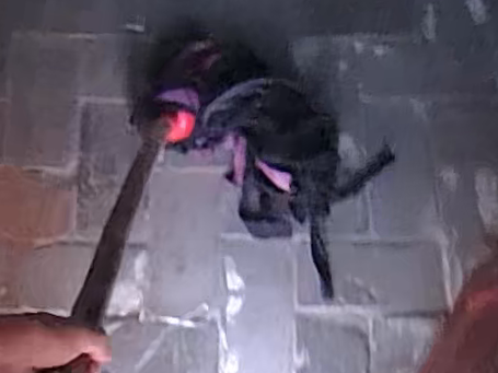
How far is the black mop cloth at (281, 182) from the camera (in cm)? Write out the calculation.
Edges: (160, 48), (359, 191)
True size: about 38.4 cm
Size in the image = sqrt((359 - 160)^2 + (191 - 48)^2) = 245 px
Focal length: about 720 px
Depth = focal length * true size / size in the image = 720 * 38.4 / 245 = 112.8 cm
